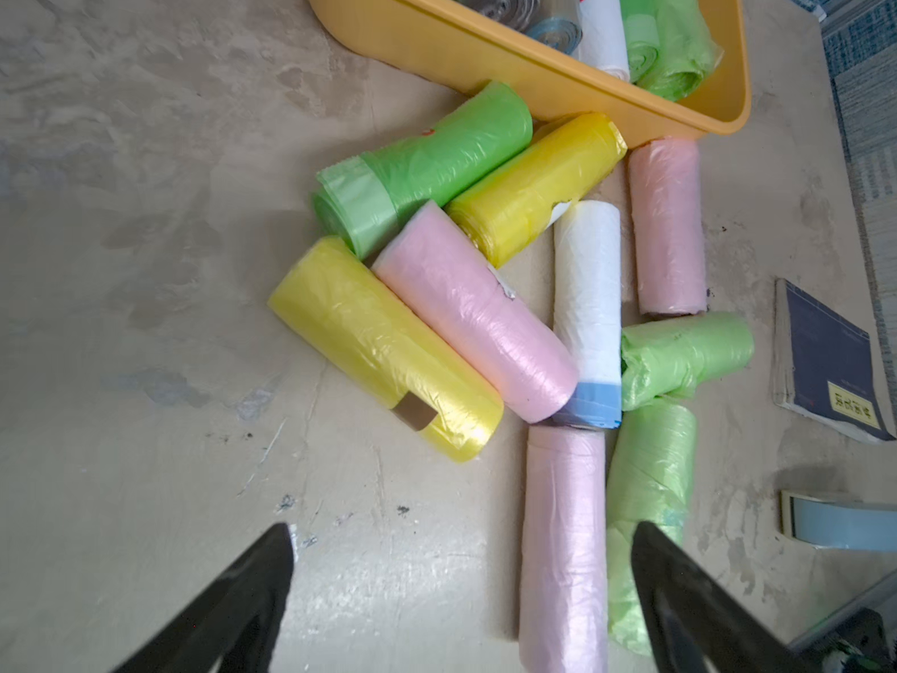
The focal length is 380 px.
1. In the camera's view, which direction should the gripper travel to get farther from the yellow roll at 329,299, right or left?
Right
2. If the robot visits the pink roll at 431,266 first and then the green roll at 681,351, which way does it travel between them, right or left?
Right
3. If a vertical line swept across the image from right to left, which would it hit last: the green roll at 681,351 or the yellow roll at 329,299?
The yellow roll
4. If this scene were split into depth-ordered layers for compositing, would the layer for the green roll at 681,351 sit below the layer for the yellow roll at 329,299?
Yes
